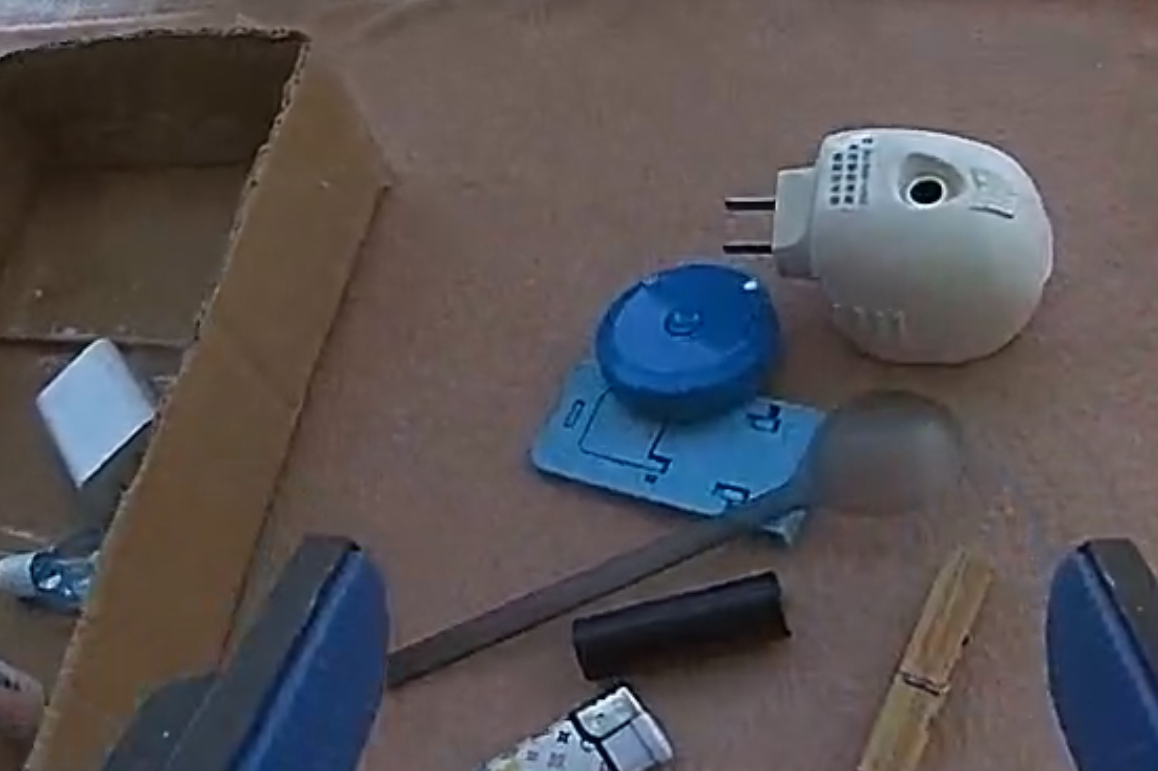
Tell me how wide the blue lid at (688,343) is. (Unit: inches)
~1.9 in
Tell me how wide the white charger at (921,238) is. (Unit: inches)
~2.9 in
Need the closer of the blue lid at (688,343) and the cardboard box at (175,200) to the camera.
The blue lid
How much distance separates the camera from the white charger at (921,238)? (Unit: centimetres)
~31.6 cm
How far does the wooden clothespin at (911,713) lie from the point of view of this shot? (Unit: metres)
~0.279 m
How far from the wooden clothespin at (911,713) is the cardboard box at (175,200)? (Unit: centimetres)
~31.3 cm
